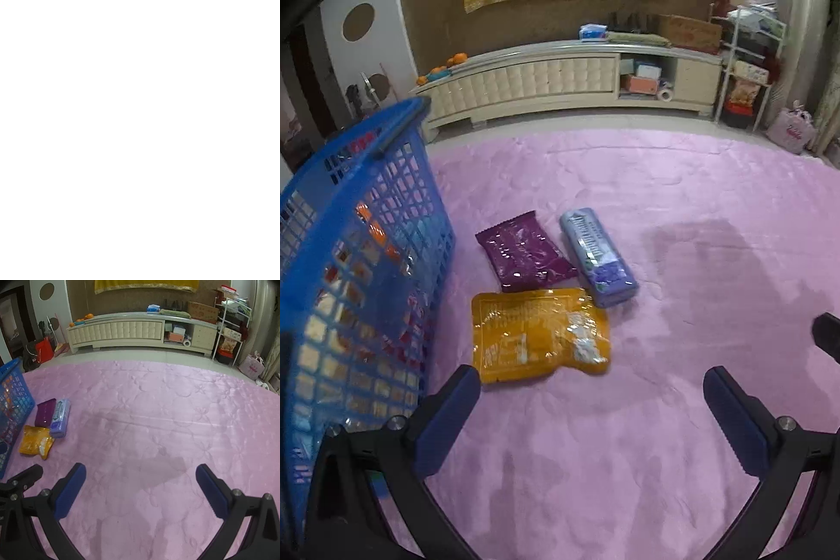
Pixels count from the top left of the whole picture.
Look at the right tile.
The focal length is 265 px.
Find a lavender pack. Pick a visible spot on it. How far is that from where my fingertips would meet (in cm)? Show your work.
Where the fingertips would meet: pixel (589, 358), depth: about 13.1 cm
Lavender pack: pixel (597, 259), depth: about 16.7 cm
Forward = object depth - fingertip depth = 16.7 - 13.1 = 3.6 cm
Right of the fingertips: about 0.5 cm
Down from the fingertips: about -5.4 cm
Distance = sqrt(forward^2 + right^2 + down^2) = sqrt(3.6^2 + 0.5^2 + (-5.4)^2) = 6.5 cm
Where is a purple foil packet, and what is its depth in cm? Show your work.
Location: (524, 254)
Edges: (494, 271), (553, 242)
Size in pixels = sqrt((553 - 494)^2 + (271 - 242)^2) = 66 px
Real size: about 4.8 cm
Depth = focal length * real size / size in pixels = 265 * 4.8 / 66 = 19.3 cm
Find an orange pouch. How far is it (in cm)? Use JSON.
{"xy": [539, 334], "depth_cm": 15.6}
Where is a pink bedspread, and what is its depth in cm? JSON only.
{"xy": [694, 207], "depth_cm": 22.4}
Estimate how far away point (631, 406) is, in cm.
14.2
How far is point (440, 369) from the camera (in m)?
0.151
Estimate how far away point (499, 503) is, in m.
0.110
